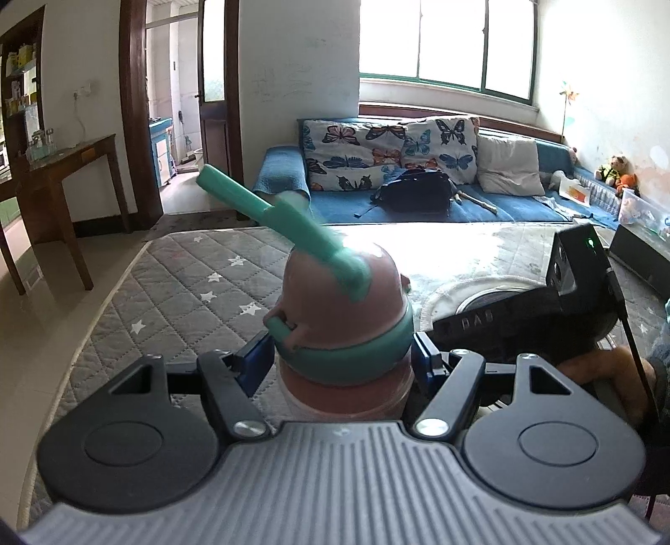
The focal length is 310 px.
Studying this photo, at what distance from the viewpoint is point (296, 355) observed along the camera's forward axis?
0.11 m

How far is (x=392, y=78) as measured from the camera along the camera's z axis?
8.243 ft

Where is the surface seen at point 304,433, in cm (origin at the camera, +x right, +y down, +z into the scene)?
(-0.8, 3.6, 5.9)

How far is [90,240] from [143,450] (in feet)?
9.37

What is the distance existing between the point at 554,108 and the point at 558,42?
78.1 centimetres

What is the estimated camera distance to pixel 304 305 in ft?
0.35

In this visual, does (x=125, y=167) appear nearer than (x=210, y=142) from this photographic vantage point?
Yes

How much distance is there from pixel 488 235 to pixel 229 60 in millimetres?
1965

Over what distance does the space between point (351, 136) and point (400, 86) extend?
1.07m

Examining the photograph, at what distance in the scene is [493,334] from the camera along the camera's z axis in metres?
0.19

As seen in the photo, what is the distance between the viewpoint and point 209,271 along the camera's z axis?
1.552 ft

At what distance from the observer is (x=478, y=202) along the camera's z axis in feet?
5.46

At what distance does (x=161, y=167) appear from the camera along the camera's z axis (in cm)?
279.4

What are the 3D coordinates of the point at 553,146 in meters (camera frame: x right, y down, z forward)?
(1.901, -1.050, 2.176)

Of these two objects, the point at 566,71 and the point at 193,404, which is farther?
the point at 566,71

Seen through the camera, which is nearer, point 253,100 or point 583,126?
point 253,100

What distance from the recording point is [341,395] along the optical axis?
0.376 ft
